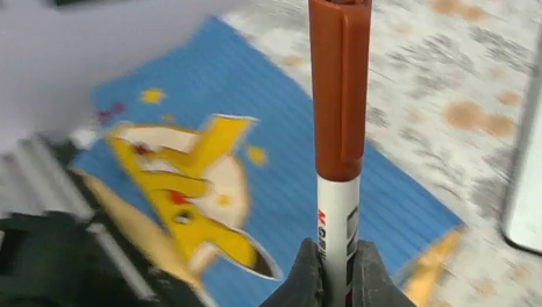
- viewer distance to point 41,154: 70.4 cm
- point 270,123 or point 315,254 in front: point 315,254
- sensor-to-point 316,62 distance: 10.0 cm
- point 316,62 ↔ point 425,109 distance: 48.7 cm
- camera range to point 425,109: 55.7 cm
